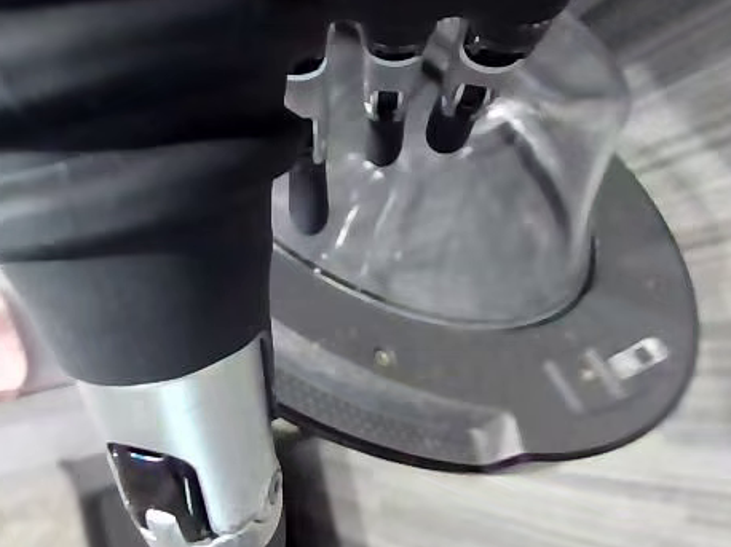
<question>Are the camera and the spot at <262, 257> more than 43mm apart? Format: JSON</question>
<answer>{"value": true}</answer>
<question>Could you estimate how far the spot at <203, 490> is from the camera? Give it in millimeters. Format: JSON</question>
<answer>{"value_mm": 65}</answer>
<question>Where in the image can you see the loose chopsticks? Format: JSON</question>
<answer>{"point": null}</answer>
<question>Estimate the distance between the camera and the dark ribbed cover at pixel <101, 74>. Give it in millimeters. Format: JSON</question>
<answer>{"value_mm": 38}</answer>
